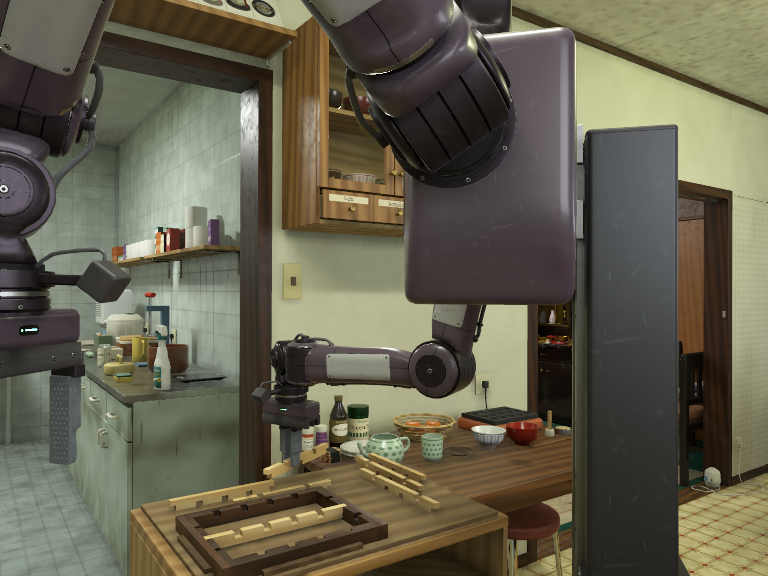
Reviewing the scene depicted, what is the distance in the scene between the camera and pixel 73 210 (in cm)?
490.7

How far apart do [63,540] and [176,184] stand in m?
2.052

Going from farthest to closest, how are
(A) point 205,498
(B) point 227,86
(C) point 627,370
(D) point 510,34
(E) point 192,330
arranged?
(E) point 192,330 → (B) point 227,86 → (A) point 205,498 → (C) point 627,370 → (D) point 510,34

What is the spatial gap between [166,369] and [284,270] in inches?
33.56

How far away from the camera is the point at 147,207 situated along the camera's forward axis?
427.5 cm

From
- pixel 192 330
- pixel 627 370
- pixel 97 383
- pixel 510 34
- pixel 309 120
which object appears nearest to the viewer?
pixel 510 34

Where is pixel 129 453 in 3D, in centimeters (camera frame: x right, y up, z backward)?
(-101.0, -65.7, -234.5)

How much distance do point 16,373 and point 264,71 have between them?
1.671 meters

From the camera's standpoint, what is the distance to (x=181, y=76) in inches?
73.58

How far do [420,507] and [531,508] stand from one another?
1.134 meters

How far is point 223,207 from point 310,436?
151.8 cm

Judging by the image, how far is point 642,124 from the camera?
3162mm

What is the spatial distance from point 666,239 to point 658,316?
3.14 inches

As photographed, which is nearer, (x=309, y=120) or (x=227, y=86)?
(x=309, y=120)

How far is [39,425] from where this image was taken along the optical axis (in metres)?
4.766

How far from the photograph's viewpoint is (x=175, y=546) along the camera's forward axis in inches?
37.28

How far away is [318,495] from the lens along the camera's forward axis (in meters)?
1.134

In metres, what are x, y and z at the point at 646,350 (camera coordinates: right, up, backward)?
(0.272, -0.065, -0.612)

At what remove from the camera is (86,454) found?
3.168m

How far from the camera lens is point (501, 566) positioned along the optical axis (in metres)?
1.108

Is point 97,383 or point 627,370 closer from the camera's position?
point 627,370

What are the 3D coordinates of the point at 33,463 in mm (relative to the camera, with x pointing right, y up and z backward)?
(-2451, -1227, -4130)
